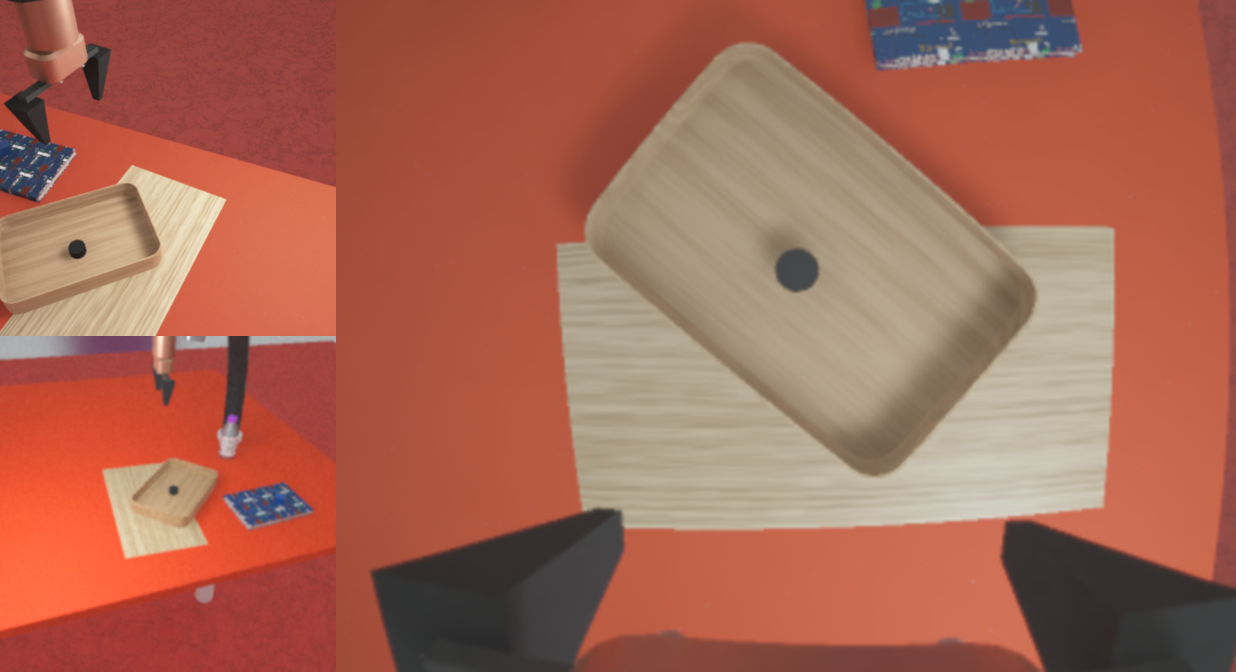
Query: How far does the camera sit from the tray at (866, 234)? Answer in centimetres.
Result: About 42.5 cm.
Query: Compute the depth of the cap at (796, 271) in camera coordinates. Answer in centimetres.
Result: That's 41.4 cm.
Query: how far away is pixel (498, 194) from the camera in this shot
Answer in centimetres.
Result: I'd estimate 43.8 cm.
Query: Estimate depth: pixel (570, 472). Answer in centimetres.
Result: Around 46.3 cm.
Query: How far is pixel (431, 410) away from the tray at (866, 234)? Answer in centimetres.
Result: Best guess: 35.9 cm.
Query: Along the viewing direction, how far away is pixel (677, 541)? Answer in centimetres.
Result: Somewhere near 46.6 cm.
